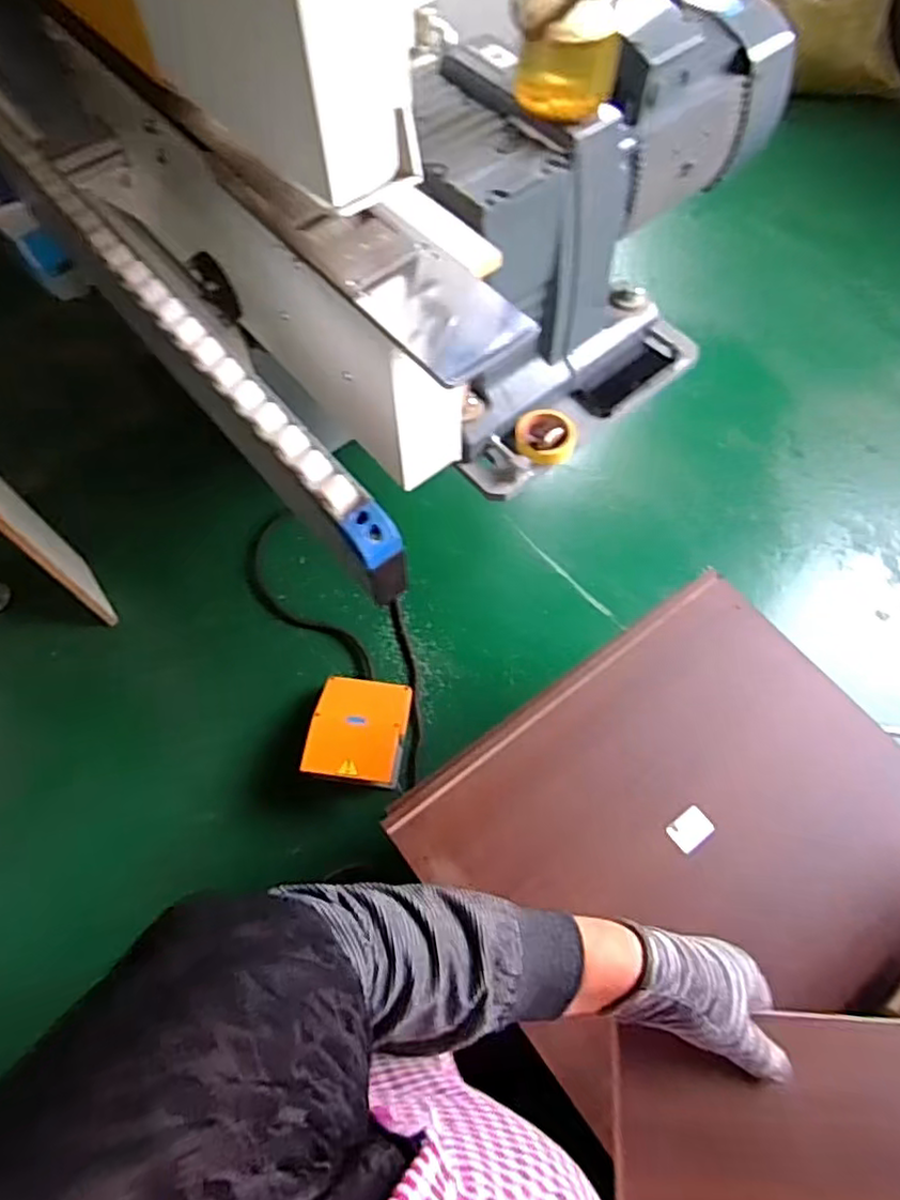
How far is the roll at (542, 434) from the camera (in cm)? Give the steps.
Edges: (513, 438), (578, 438)
Real size ≈ 10.5 cm
Size in pixels = 578 − 513 = 65 px
Focal length ≈ 700 px
Depth = focal length × real size ÷ size in pixels = 700 × 10.5 ÷ 65 = 113.1 cm
